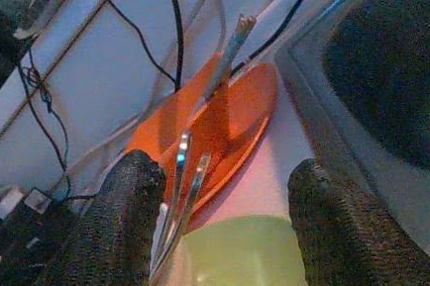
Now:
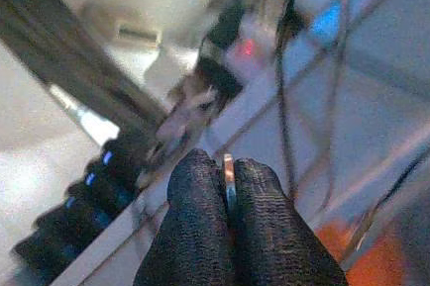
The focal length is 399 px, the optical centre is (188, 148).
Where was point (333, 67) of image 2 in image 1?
out of view
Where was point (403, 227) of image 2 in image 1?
[286, 58]
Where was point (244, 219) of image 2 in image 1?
on the gripper
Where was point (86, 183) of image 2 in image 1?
out of view
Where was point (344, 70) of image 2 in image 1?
out of view
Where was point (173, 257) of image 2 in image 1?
on the gripper
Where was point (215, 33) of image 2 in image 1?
out of view
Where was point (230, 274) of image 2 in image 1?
on the gripper
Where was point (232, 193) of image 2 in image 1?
on the gripper
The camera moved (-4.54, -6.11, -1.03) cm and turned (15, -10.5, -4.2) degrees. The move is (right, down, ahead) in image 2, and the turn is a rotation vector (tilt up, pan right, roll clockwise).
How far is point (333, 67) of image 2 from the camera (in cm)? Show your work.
In image 1: out of view, so can't triangulate
Depth ≈ 50.2 cm
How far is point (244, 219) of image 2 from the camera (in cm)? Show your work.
In image 1: it moves with the camera, so can't triangulate
Depth ≈ 7.3 cm
